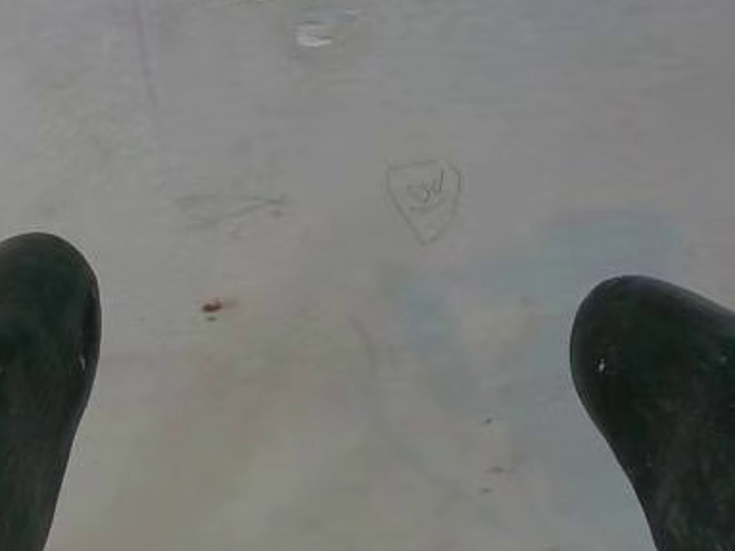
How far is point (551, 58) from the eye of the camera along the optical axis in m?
0.285

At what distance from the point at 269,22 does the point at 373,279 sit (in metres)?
0.122

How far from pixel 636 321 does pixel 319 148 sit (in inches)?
8.66

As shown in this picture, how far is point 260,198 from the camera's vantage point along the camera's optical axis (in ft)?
1.036

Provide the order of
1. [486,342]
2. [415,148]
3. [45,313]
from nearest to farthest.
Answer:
[45,313] → [415,148] → [486,342]

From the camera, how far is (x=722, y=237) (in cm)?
33.4

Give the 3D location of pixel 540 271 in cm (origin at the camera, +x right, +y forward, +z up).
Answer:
(7.3, 34.4, 0.2)

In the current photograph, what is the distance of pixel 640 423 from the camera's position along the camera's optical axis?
93 mm

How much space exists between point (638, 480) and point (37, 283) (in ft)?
0.240

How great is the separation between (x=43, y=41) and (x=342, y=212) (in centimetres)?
13.3

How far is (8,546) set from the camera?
0.238 feet

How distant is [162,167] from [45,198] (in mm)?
53

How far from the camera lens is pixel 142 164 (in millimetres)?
304

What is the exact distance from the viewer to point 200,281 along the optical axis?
0.341m

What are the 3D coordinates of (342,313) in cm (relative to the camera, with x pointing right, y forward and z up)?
(-1.2, 35.5, -1.8)

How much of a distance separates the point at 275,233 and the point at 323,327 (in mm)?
56

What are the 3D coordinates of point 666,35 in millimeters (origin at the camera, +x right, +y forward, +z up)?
(104, 281, 84)

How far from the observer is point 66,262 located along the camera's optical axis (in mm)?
94

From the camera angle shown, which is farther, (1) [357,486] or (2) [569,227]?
(1) [357,486]

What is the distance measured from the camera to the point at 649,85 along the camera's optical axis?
0.958 feet

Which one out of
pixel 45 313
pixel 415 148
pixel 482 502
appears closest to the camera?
pixel 45 313

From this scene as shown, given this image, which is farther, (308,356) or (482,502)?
(482,502)

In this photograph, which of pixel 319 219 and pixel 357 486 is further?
pixel 357 486
